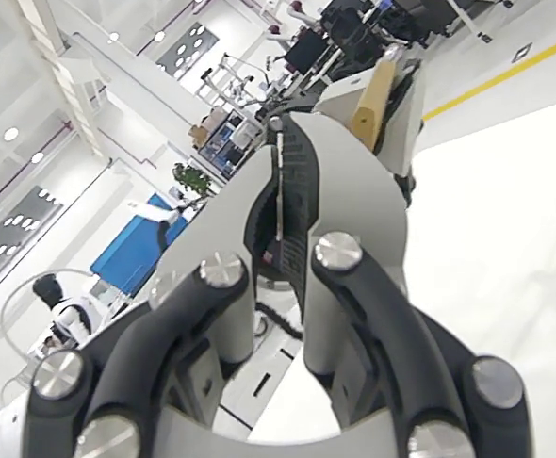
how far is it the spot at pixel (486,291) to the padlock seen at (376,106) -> About 30.9 cm
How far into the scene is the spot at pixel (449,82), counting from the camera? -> About 314.6 cm
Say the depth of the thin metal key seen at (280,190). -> About 11.9 cm
